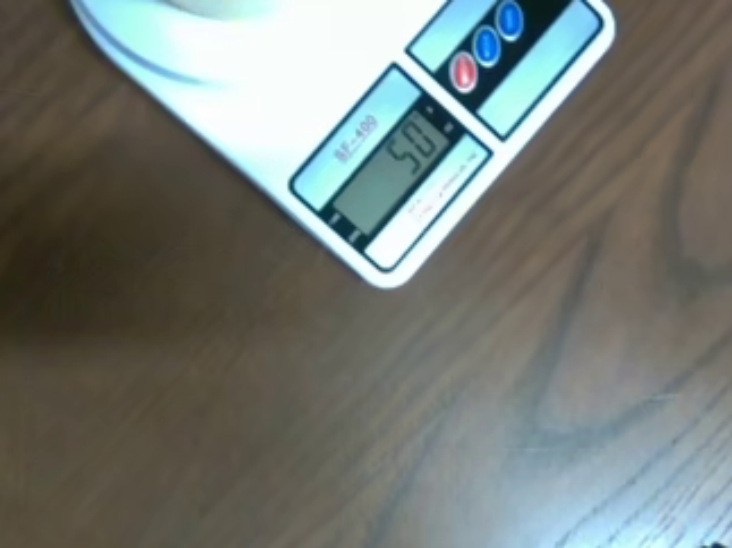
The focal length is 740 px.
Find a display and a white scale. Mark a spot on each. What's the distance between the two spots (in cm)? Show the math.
Display: pixel (413, 146), depth ≈ 29.9 cm
White scale: pixel (372, 96), depth ≈ 29.6 cm
Difference across the image ≈ 2.6 cm
Depth difference = 29.9 - 29.6 = 0.3 cm
Straight-line distance = √(difference across the image² + depth difference²) = √(2.6² + 0.3²) = 2.6 cm
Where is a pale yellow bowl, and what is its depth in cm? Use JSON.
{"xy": [243, 1], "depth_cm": 25.1}
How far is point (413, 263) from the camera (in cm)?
30.0
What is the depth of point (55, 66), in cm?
31.9
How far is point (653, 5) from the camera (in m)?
0.32
